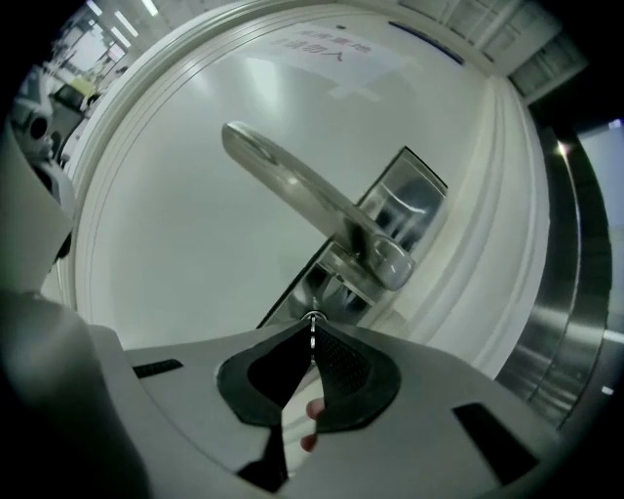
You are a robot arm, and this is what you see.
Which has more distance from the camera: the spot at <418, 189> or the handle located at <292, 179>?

the spot at <418, 189>

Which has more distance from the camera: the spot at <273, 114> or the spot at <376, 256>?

the spot at <273, 114>

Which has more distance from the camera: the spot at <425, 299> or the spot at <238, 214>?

the spot at <238, 214>

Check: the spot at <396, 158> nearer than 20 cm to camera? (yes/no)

yes

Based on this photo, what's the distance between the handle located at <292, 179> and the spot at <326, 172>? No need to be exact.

roughly 8 cm

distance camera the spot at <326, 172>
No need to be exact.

roughly 13 cm

